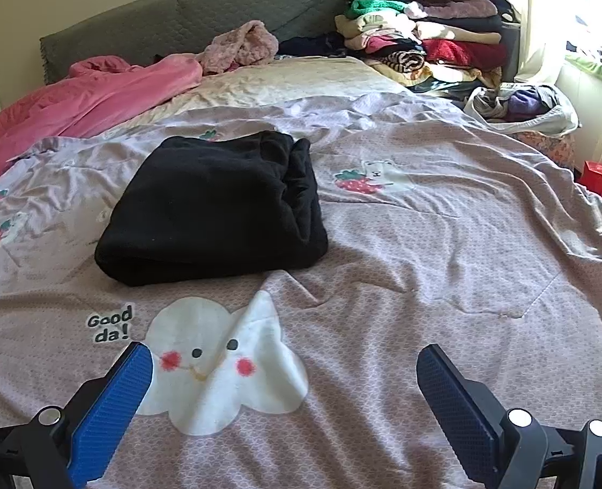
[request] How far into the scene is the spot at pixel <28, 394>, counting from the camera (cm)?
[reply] roughly 17.1 centimetres
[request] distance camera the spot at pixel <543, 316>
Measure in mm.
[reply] roughly 198 millimetres
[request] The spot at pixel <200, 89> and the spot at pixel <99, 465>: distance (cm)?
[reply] roughly 131.3 centimetres
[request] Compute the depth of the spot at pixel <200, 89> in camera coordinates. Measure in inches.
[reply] roughly 44.9 inches
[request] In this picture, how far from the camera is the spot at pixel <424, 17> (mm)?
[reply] roughly 1364 millimetres
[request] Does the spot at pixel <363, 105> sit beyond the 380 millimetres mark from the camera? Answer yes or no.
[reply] yes
